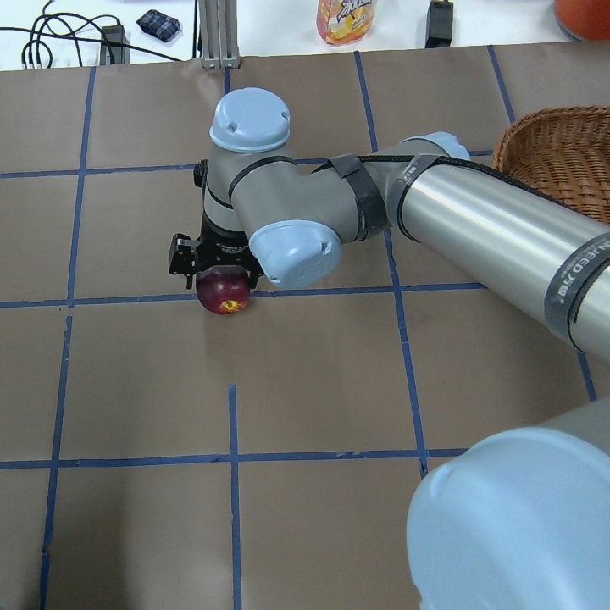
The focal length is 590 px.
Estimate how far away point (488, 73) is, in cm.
103.1
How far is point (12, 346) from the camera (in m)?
0.868
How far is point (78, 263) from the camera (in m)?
0.921
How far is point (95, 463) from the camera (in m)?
0.794
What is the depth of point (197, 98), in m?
1.046
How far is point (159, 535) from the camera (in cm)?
74.9
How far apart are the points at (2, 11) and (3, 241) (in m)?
0.643
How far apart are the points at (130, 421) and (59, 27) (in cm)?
87.8
